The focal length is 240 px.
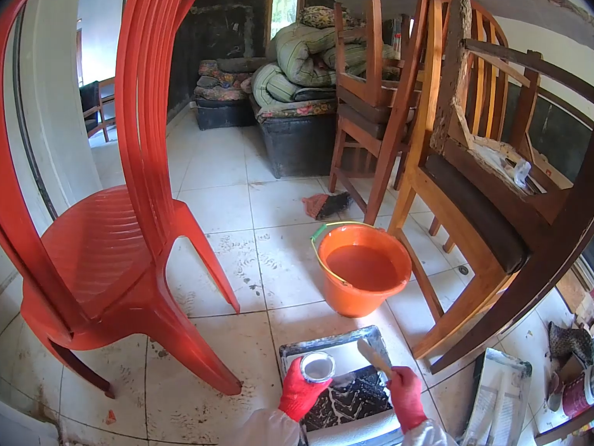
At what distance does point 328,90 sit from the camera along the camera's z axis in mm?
1058

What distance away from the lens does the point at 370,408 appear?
44.5 centimetres

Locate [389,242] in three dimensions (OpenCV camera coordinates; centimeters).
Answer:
(28.1, 5.8, 69.2)

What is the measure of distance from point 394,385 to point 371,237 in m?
0.434

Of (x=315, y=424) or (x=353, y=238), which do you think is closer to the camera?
(x=315, y=424)

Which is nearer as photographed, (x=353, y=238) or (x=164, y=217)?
(x=164, y=217)

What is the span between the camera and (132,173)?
0.215 m

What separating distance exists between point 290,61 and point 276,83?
15.6 cm

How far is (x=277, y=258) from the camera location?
2.899 feet

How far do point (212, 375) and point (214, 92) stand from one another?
83.05 inches

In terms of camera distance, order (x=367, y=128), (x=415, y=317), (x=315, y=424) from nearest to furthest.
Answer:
(x=315, y=424) → (x=415, y=317) → (x=367, y=128)

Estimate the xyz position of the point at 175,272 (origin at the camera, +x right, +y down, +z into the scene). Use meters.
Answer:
(-0.447, 0.179, 0.783)

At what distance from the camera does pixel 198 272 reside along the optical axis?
0.802 metres

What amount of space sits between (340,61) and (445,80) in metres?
0.662

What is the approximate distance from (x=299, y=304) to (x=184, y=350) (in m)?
0.457

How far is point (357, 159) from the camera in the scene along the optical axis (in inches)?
51.98

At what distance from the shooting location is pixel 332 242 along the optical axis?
690 mm

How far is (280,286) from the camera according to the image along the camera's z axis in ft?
2.572

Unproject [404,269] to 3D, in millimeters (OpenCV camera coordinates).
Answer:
(309, 132, 633)

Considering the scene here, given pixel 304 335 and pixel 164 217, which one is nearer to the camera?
pixel 164 217

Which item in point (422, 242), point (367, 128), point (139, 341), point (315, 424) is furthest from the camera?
point (422, 242)

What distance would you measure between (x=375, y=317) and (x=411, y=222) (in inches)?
23.32

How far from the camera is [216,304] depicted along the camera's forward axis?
707 mm
